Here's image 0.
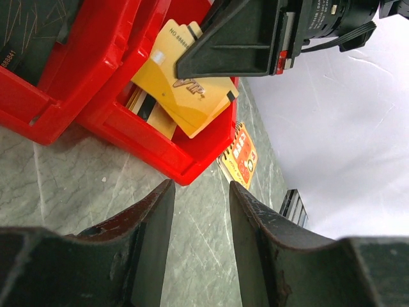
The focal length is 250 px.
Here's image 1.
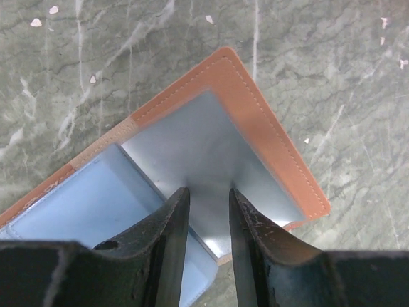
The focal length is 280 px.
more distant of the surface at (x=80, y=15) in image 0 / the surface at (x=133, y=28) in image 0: surface at (x=80, y=15) in image 0
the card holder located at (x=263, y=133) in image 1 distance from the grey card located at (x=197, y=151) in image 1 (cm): 4
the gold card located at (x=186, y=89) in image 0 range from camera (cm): 21
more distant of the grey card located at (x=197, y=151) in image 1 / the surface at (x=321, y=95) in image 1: surface at (x=321, y=95) in image 1
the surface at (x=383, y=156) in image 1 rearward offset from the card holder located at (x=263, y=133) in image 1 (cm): 9
